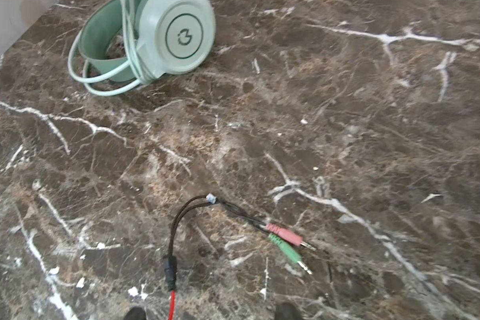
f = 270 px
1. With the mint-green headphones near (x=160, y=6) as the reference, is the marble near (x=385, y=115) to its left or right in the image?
right
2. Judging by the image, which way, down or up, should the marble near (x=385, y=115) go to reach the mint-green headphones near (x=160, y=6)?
up
